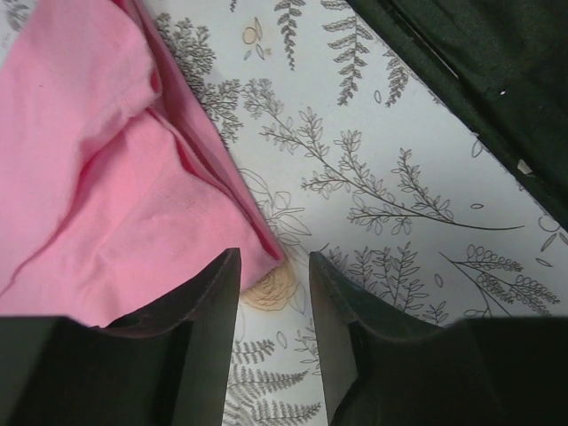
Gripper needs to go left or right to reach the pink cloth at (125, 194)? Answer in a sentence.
Pretty sure it's left.
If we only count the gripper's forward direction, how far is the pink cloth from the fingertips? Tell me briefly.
2.3 inches ahead.
